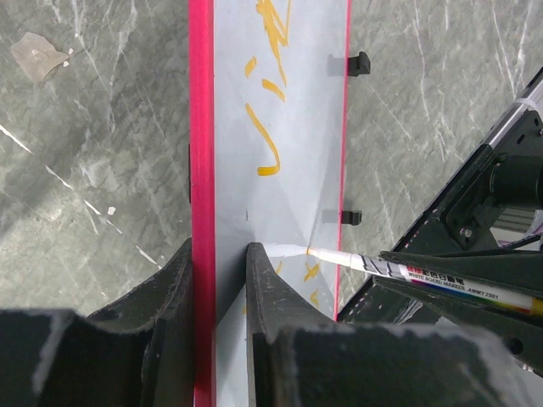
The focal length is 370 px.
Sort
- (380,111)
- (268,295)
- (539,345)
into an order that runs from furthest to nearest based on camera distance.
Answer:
(380,111)
(539,345)
(268,295)

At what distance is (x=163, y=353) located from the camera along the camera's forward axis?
2.32 inches

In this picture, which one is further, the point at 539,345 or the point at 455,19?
the point at 455,19

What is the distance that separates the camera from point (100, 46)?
0.922ft

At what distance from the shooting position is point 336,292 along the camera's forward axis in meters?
0.366

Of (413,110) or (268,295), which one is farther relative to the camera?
(413,110)

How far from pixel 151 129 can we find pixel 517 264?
26.8cm

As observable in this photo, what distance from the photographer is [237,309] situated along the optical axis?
0.444ft

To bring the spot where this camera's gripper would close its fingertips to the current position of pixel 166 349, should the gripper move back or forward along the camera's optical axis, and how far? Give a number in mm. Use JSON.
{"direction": "back", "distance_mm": 87}

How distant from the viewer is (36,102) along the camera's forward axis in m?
0.266

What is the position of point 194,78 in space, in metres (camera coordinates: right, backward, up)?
(-0.023, -0.105, 0.036)

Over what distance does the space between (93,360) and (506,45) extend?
1.898 feet

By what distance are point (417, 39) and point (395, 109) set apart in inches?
3.19

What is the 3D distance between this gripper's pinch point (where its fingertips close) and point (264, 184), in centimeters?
3.4

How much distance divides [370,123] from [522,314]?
258 millimetres

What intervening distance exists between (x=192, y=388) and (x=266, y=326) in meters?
0.047

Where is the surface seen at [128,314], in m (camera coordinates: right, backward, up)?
(-0.030, -0.073, -0.023)

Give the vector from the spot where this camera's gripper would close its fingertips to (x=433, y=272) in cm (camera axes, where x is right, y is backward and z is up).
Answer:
(10.9, -6.4, -2.0)

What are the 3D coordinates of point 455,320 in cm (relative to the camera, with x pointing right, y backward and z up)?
(9.6, -20.0, -6.2)

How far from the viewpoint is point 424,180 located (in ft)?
1.465

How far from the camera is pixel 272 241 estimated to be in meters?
0.177

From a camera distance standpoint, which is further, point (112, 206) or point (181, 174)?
point (181, 174)

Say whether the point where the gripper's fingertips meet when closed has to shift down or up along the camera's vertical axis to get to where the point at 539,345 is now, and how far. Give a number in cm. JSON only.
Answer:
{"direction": "down", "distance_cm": 4.3}

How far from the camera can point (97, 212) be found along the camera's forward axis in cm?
29.5

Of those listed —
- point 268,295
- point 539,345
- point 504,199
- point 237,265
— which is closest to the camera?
point 268,295

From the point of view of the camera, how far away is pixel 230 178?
12.7 centimetres

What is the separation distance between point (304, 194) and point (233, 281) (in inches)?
4.44
